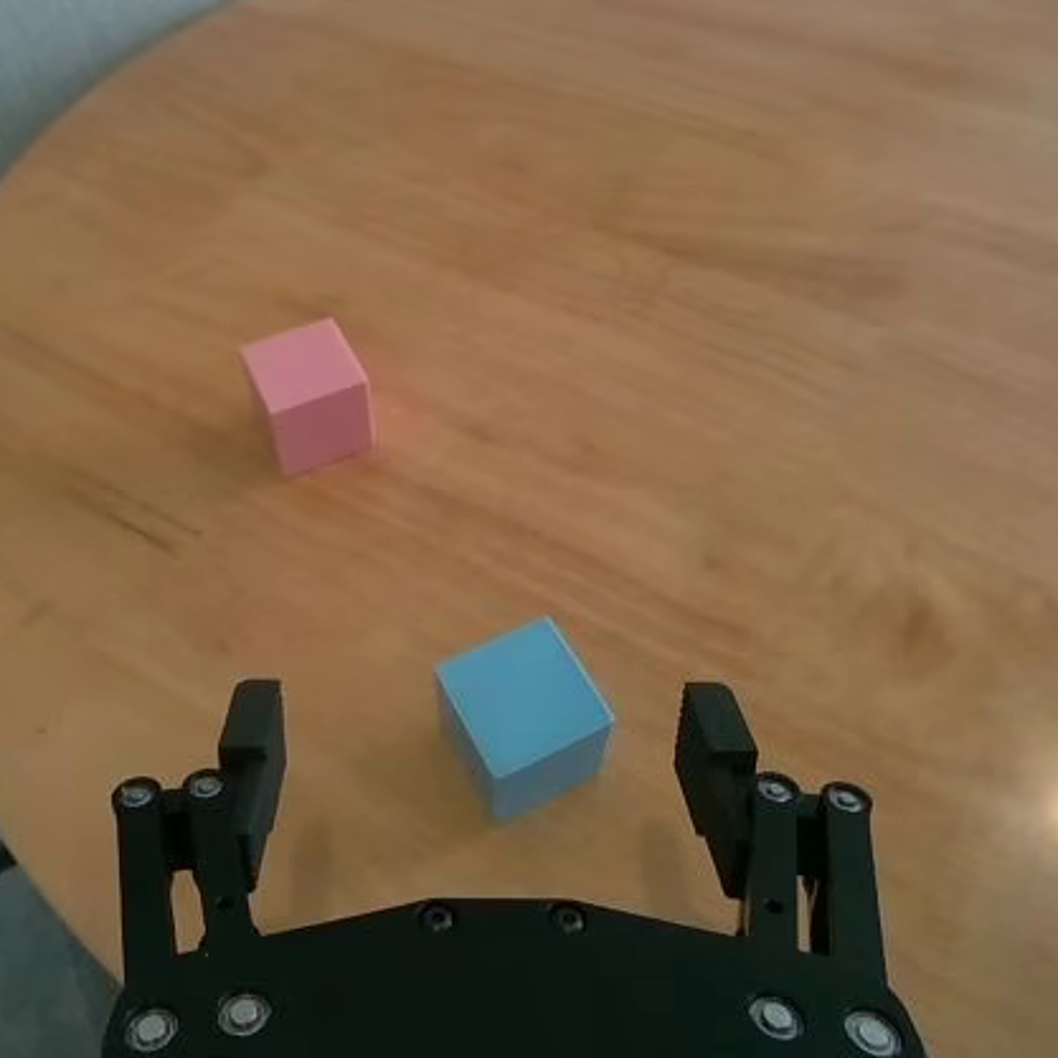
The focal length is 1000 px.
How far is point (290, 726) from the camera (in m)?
0.25
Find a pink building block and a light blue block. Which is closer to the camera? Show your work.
Pink building block: at (310, 384), depth ≈ 28.7 cm
Light blue block: at (523, 714), depth ≈ 21.9 cm
Compare the depths: 21.9 < 28.7
Closer to the camera: light blue block
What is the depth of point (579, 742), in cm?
21.7
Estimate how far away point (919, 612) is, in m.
0.27
